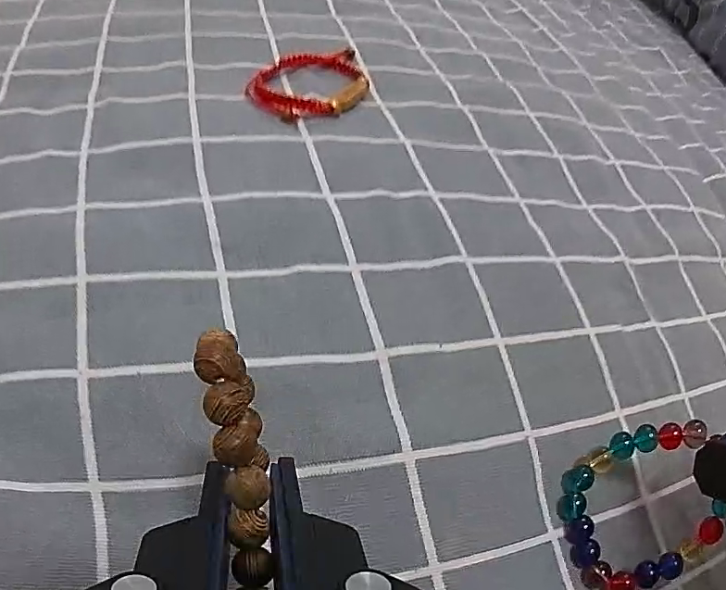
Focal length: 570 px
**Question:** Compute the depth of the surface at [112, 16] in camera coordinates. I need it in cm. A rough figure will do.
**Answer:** 30

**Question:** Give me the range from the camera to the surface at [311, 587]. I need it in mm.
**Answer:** 74

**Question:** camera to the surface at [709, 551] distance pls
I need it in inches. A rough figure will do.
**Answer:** 7

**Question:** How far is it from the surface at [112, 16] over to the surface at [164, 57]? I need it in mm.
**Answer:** 70

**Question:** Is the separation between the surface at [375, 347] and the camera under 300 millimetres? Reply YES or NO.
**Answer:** YES

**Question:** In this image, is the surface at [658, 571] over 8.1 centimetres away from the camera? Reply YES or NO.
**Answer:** YES

